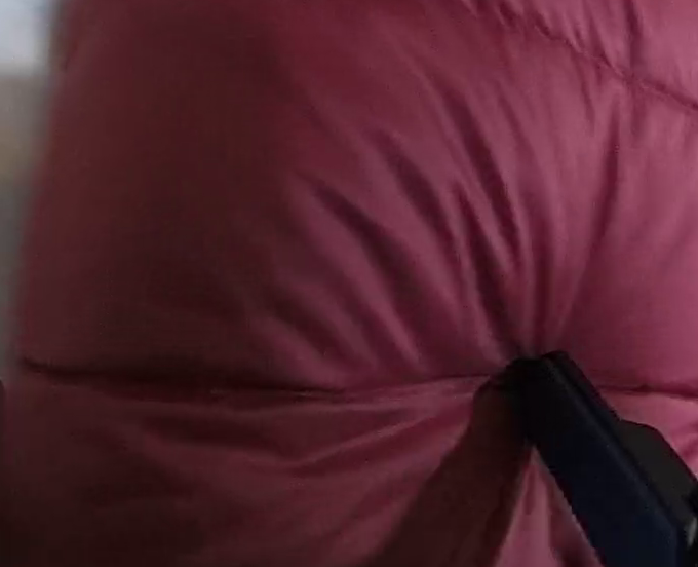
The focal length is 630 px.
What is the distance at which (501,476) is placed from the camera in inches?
4.27

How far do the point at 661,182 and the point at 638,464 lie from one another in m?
0.06

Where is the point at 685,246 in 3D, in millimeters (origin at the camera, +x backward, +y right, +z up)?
(-120, 71, 5)

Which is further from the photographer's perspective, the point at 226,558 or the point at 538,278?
the point at 538,278

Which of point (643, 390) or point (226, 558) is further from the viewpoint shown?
point (643, 390)

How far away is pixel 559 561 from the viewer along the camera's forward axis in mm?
117

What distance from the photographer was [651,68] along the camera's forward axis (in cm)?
11.3

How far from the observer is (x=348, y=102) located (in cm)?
8.9

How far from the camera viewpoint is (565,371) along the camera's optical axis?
10.6 centimetres

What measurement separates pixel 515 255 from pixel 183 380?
0.06 m

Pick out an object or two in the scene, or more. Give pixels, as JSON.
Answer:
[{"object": "jacket", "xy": [415, 88]}]

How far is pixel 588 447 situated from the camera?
0.310 feet

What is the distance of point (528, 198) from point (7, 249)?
0.341 feet

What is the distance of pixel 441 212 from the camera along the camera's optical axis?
95 millimetres

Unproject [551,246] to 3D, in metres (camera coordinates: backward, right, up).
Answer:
(-0.106, 0.035, 0.006)

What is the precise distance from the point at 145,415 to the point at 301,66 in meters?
0.06

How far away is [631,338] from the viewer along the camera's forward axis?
119 mm
